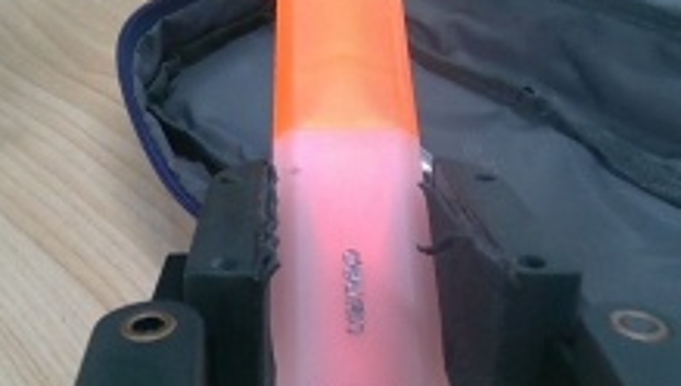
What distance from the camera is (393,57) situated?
9.5 cm

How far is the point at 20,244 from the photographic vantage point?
0.235 meters

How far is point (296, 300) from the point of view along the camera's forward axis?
7.8 centimetres

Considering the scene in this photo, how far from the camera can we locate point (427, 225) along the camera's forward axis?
0.285ft

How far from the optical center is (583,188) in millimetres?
222

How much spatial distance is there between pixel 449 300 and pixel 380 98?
1.11 inches

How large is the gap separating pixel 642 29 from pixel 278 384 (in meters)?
0.196

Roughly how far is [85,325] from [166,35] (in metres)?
0.114

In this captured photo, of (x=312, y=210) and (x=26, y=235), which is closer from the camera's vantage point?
(x=312, y=210)

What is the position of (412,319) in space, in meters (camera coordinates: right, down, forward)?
(0.008, 0.014, 0.078)

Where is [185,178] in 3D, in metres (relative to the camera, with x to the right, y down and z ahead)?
(-0.049, -0.004, 0.207)

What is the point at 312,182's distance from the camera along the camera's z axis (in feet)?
0.281

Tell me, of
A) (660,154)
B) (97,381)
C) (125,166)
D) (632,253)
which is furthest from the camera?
(125,166)

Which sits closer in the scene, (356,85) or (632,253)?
(356,85)

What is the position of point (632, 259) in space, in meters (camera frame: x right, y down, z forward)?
(0.085, 0.019, 0.204)

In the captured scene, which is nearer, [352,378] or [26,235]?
[352,378]

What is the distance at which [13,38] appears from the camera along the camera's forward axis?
0.322m

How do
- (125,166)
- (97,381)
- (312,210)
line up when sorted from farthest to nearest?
1. (125,166)
2. (312,210)
3. (97,381)

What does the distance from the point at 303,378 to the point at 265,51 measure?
21.9 centimetres

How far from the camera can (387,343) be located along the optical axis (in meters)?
0.076

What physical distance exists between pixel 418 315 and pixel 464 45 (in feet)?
0.667

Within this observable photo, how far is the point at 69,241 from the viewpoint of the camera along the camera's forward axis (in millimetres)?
234
